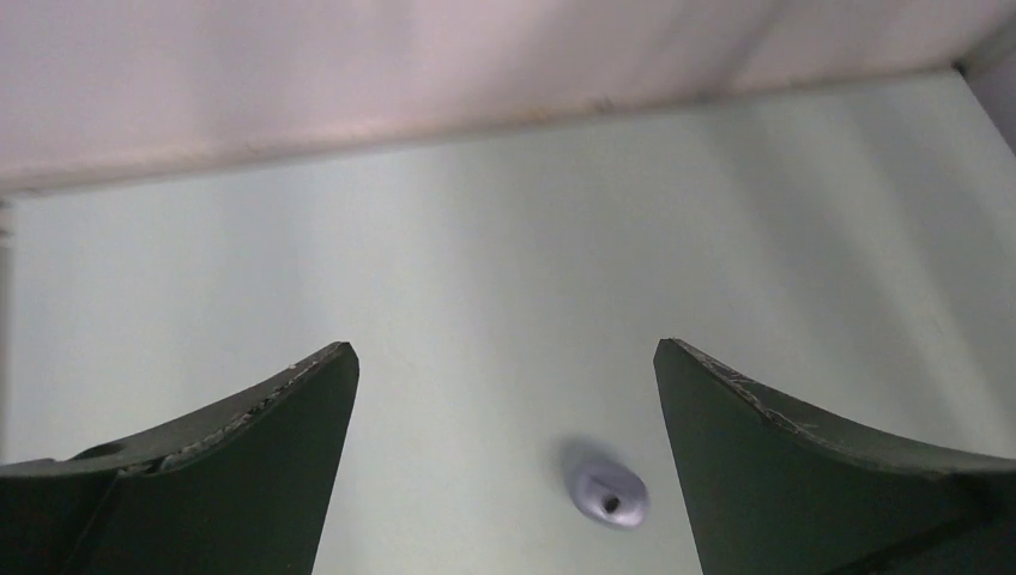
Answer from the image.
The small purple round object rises 1.7 centimeters from the tabletop.
